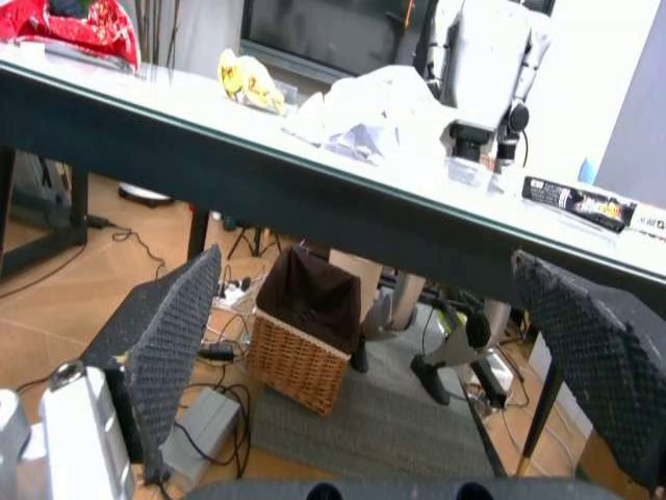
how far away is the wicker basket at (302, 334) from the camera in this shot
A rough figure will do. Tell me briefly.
The camera sees the wicker basket at (302, 334) at a depth of 1.01 m.
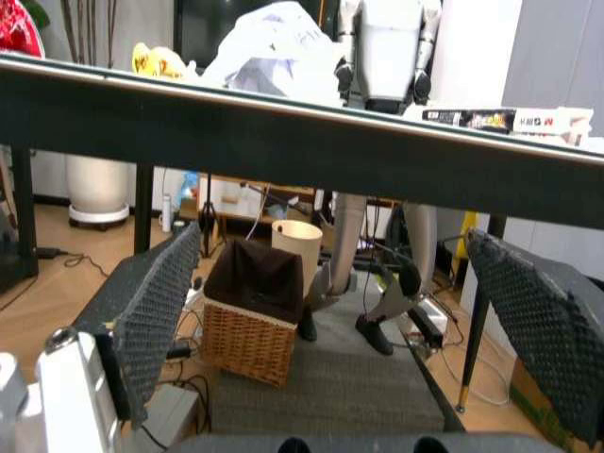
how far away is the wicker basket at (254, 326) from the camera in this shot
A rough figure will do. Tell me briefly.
The camera sees the wicker basket at (254, 326) at a depth of 0.98 m.
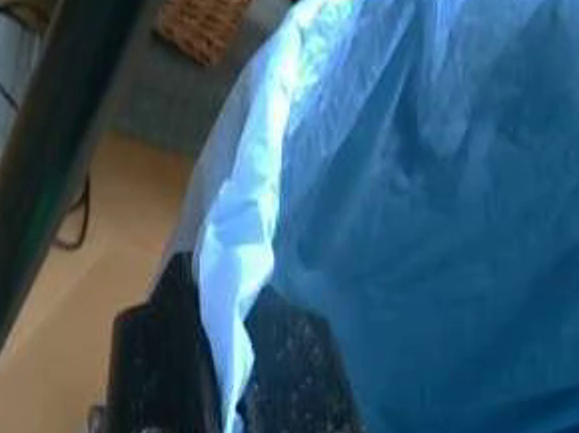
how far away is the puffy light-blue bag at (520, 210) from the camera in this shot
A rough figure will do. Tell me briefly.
The camera sees the puffy light-blue bag at (520, 210) at a depth of 0.20 m.
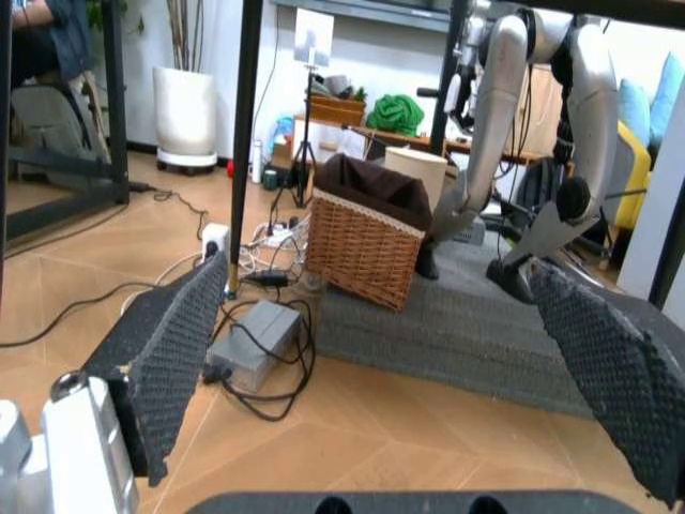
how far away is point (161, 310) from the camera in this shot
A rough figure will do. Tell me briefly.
The camera sees point (161, 310) at a depth of 0.08 m.
